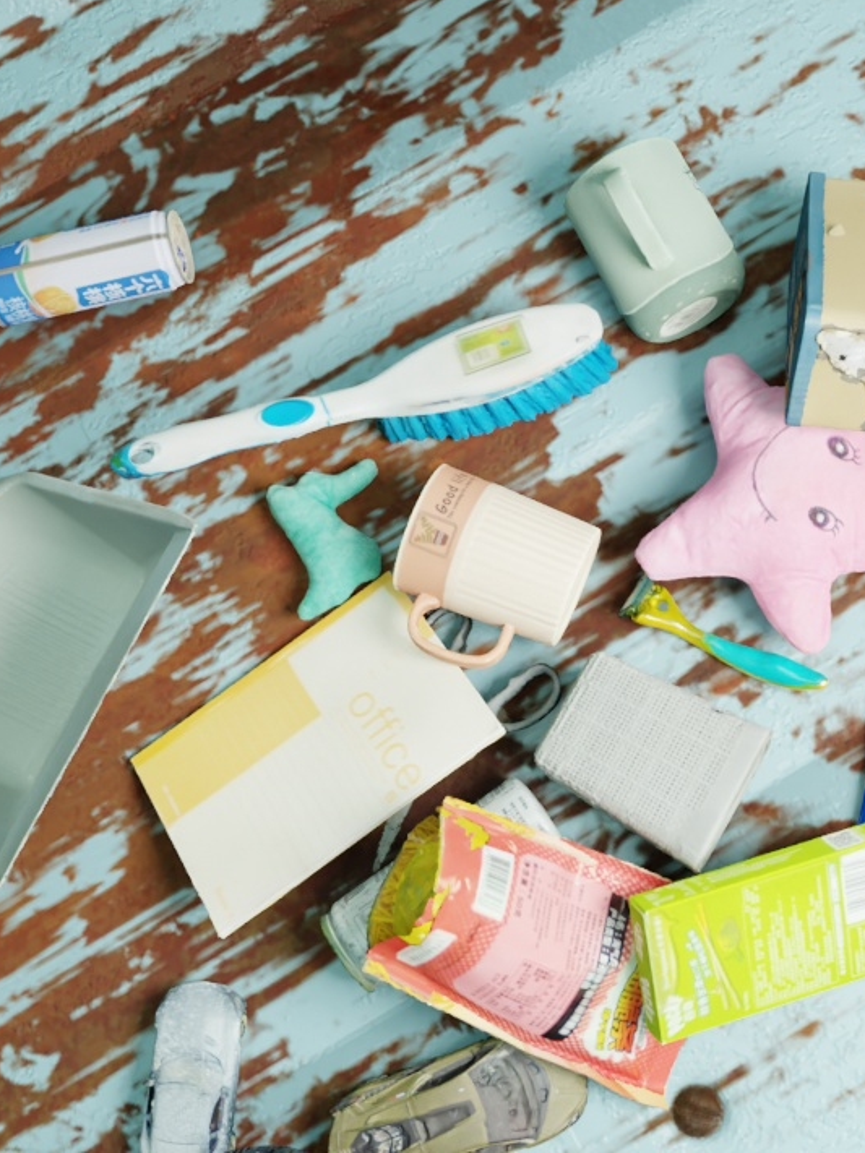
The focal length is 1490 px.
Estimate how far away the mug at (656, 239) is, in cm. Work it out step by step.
Opposite edges: (610, 151), (705, 326)
True size across the view ≈ 12.4 cm
Size in the image = √((705 - 610)² + (326 - 151)²) = 199 px
Depth = focal length × true size / size in the image = 1490 × 12.4 / 199 = 92.8 cm
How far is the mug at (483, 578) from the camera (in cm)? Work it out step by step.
Opposite edges: (402, 535), (575, 609)
True size across the view ≈ 11.5 cm
Size in the image = √((575 - 402)² + (609 - 535)²) = 188 px
Depth = focal length × true size / size in the image = 1490 × 11.5 / 188 = 91.1 cm
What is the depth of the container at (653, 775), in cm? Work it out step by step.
Opposite edges: (559, 708), (739, 804)
True size across the view ≈ 12.1 cm
Size in the image = √((739 - 559)² + (804 - 708)²) = 204 px
Depth = focal length × true size / size in the image = 1490 × 12.1 / 204 = 88.4 cm
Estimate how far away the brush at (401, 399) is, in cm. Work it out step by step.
Opposite edges: (120, 475), (603, 325)
True size across the view ≈ 31.5 cm
Size in the image = √((603 - 120)² + (475 - 325)²) = 506 px
Depth = focal length × true size / size in the image = 1490 × 31.5 / 506 = 92.8 cm
